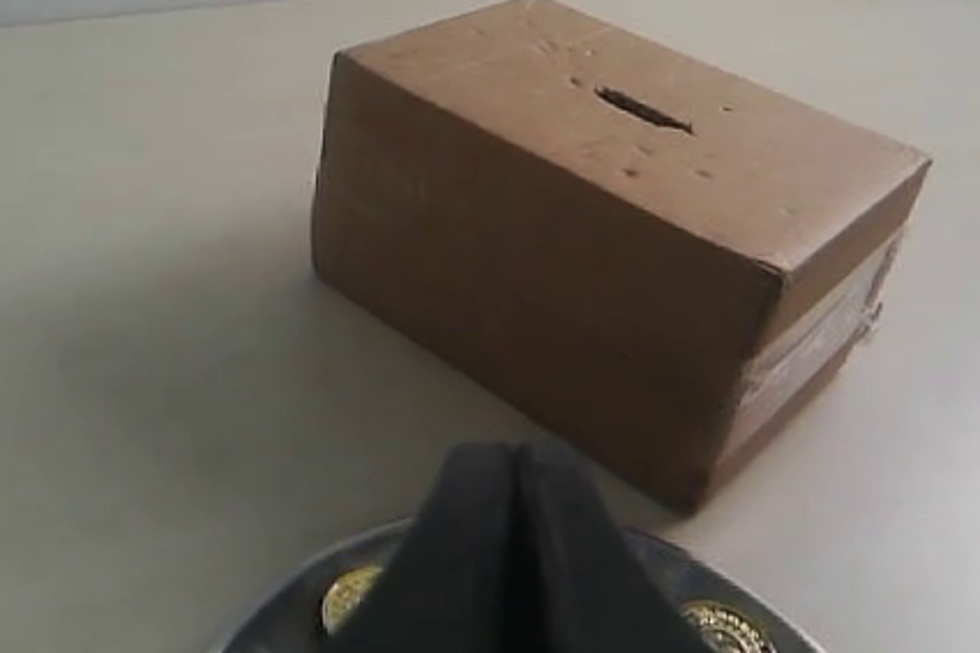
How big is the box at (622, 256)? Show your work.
Actual size: about 22.6 cm
Opposite edges: (324, 132), (848, 350)
Apparent size = sqrt((848 - 324)^2 + (350 - 132)^2) = 568 px
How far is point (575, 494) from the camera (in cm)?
10.4
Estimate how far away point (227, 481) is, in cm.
38.3
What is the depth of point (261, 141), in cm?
58.9
